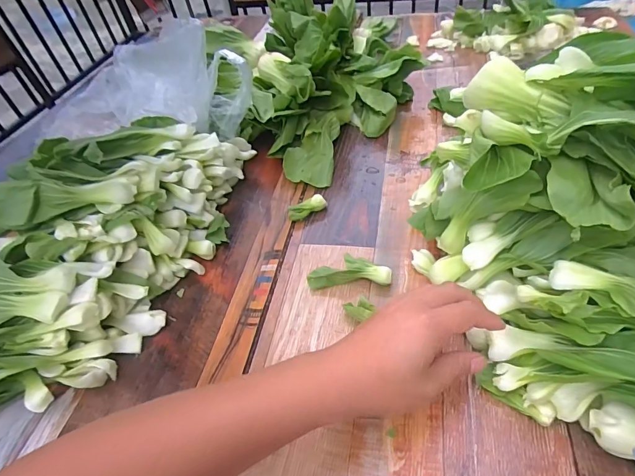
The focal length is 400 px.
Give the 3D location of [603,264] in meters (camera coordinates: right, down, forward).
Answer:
(0.250, 0.023, 0.341)

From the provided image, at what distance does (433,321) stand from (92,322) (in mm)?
333

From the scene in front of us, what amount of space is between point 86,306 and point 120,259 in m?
0.07

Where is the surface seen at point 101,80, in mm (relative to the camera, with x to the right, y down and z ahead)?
(-353, -258, 678)

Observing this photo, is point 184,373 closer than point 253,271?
Yes

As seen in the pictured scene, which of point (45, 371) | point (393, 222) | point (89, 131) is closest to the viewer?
point (45, 371)

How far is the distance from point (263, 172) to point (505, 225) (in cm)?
38.0

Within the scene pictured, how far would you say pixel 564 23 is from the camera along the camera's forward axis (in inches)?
31.19

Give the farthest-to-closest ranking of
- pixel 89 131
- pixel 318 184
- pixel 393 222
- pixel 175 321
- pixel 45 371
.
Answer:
pixel 89 131 → pixel 318 184 → pixel 393 222 → pixel 175 321 → pixel 45 371

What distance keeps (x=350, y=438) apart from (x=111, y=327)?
0.910 ft

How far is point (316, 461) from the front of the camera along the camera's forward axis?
34.0 centimetres

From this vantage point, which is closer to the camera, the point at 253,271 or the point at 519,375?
the point at 519,375

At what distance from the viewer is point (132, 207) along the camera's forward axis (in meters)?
0.49

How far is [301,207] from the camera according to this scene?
54.1cm

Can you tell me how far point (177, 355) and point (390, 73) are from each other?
0.53 metres

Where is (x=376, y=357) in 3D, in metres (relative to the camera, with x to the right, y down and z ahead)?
(0.043, 0.086, 0.290)

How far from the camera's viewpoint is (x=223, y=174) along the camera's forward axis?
22.40 inches

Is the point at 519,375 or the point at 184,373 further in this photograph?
the point at 184,373

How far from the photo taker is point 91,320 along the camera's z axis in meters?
0.41

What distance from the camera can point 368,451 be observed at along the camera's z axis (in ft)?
1.11

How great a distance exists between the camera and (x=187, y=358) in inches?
16.55

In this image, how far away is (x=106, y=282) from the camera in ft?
1.44

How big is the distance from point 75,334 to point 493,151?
1.468 feet
